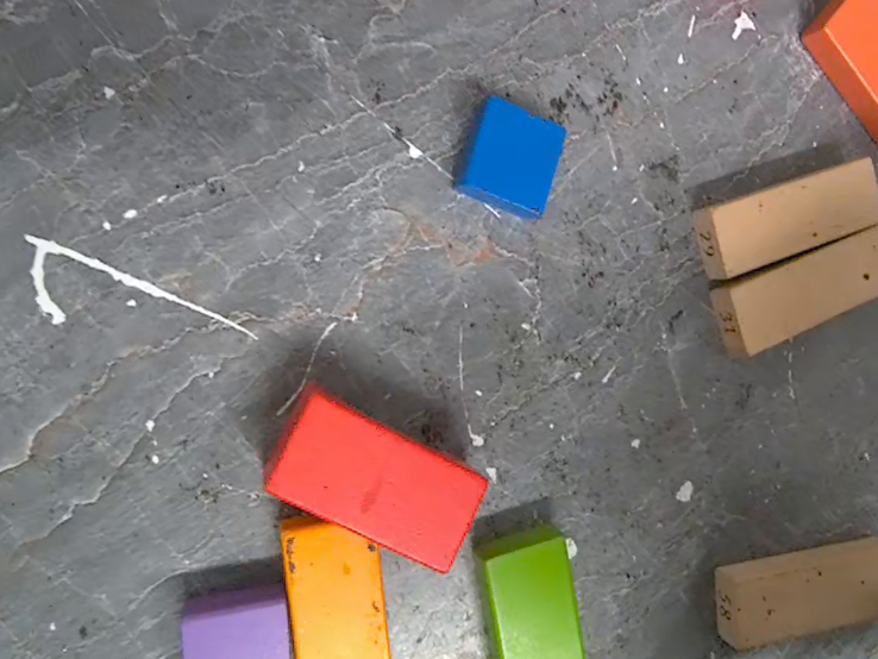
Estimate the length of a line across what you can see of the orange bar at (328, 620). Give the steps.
True span ≈ 2.8 cm
Edge pixels: (292, 625), (384, 614)
Span in pixels = √((384 - 292)² + (625 - 614)²) = 93 px
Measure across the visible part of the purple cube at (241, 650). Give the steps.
True span ≈ 3.1 cm
Edge pixels: (183, 656), (291, 646)
Span in pixels = √((291 - 183)² + (656 - 646)²) = 108 px
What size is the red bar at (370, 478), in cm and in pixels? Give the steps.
True span ≈ 6.2 cm
Edge pixels: (284, 436), (469, 528)
Span in pixels = √((469 - 284)² + (528 - 436)²) = 207 px
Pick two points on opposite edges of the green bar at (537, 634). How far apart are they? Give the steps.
True span ≈ 2.9 cm
Edge pixels: (495, 642), (579, 628)
Span in pixels = √((579 - 495)² + (642 - 628)²) = 85 px
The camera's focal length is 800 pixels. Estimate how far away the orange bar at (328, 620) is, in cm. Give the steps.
Depth = focal length × true span / span in pixels = 800 × 2.8 / 93 = 24.1 cm
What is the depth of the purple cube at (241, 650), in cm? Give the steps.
Depth = focal length × true span / span in pixels = 800 × 3.1 / 108 = 23.0 cm
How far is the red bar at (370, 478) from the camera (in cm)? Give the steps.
Depth = focal length × true span / span in pixels = 800 × 6.2 / 207 = 24.0 cm
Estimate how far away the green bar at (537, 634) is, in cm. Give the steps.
Depth = focal length × true span / span in pixels = 800 × 2.9 / 85 = 27.3 cm
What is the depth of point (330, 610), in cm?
24.7
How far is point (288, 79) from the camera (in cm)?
25.7
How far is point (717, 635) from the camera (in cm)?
30.4
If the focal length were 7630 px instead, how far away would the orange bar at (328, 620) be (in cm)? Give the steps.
Depth = focal length × true span / span in pixels = 7630 × 2.8 / 93 = 229.7 cm
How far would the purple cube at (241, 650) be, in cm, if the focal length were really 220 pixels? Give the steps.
Depth = focal length × true span / span in pixels = 220 × 3.1 / 108 = 6.3 cm
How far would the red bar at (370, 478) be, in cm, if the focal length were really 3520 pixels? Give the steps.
Depth = focal length × true span / span in pixels = 3520 × 6.2 / 207 = 105.4 cm
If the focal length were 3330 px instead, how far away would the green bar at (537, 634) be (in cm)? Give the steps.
Depth = focal length × true span / span in pixels = 3330 × 2.9 / 85 = 113.6 cm
